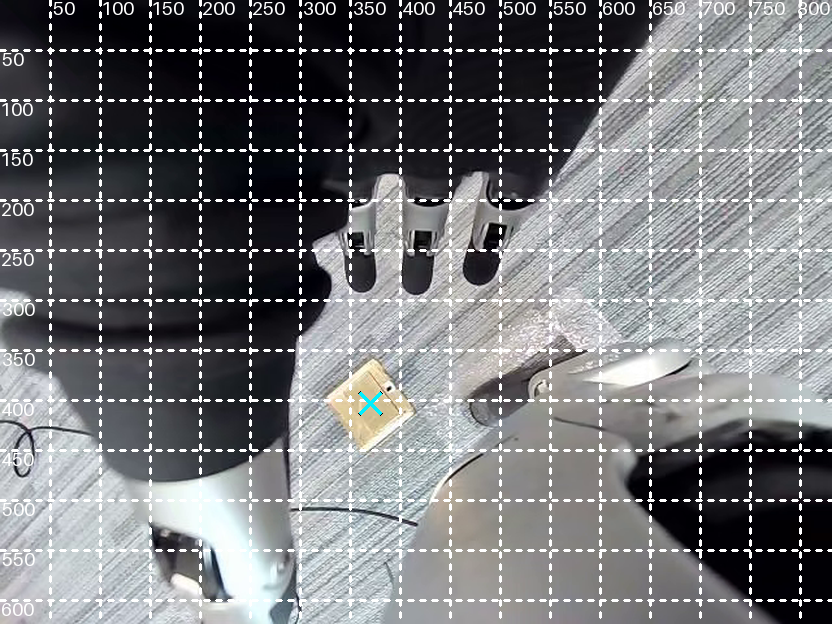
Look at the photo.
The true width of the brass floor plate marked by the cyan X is 105mm.
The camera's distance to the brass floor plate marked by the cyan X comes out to 620mm.
